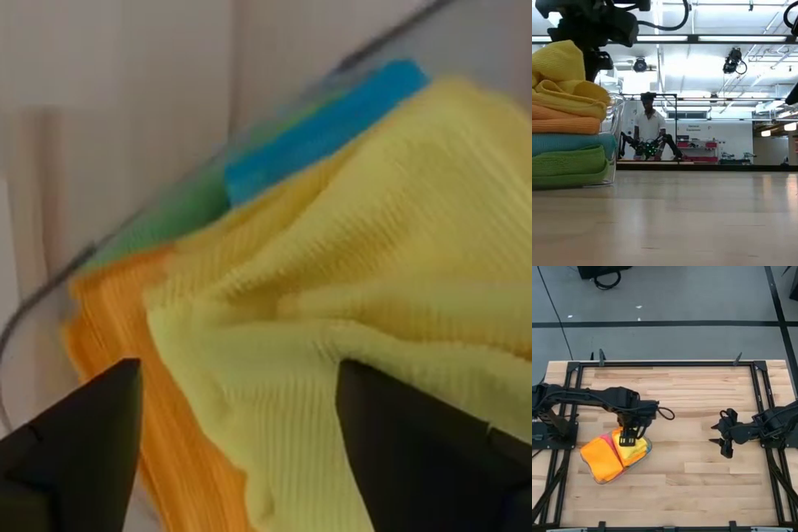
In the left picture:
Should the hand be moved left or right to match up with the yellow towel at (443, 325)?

Right.

